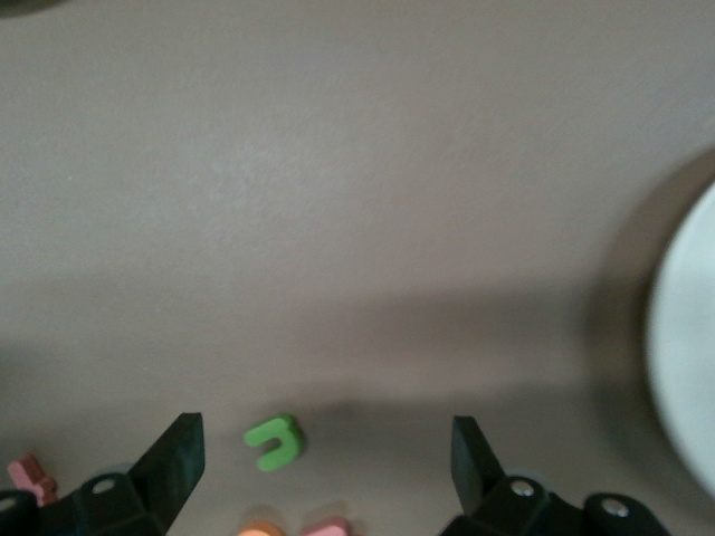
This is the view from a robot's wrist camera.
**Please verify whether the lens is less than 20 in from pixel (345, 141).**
Yes

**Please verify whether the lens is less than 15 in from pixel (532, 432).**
Yes

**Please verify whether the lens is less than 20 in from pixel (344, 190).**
Yes

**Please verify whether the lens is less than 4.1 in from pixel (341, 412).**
No

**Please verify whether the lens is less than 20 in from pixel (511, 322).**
Yes

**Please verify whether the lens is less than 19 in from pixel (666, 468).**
Yes

